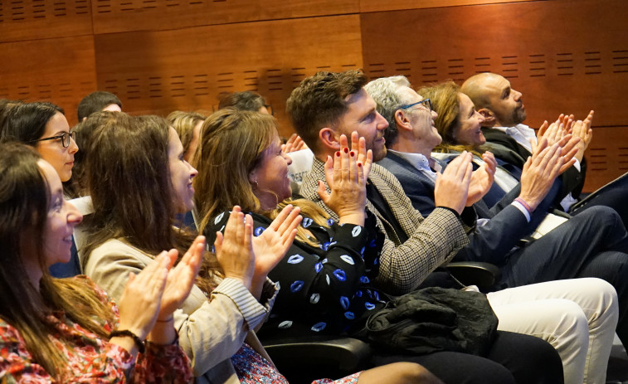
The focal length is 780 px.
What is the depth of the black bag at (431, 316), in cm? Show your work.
Opposite edges: (366, 321), (498, 324)
Actual size ≈ 34.5 cm
Apparent size = √((498 - 366)² + (324 - 321)²) = 132 px
Depth = focal length · actual size / apparent size = 780 · 34.5 / 132 = 203.9 cm
